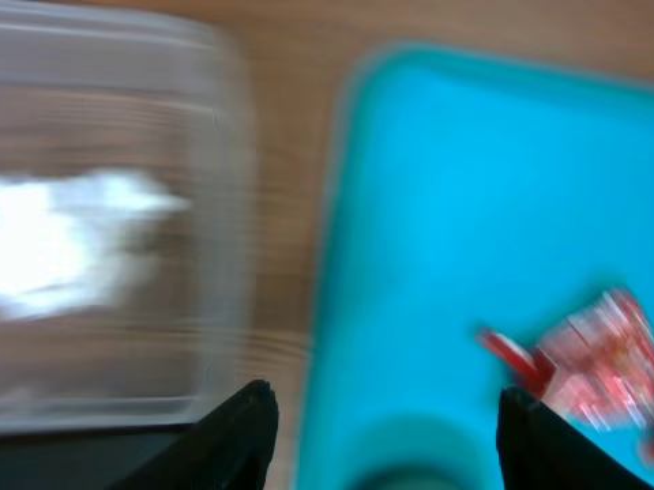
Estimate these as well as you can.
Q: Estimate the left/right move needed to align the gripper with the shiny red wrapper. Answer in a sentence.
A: Compared with the fingertips, the shiny red wrapper sits off to the side by 14.9 centimeters to the right.
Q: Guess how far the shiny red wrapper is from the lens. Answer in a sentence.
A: The estimated depth of the shiny red wrapper from the camera is 31.8 centimeters.
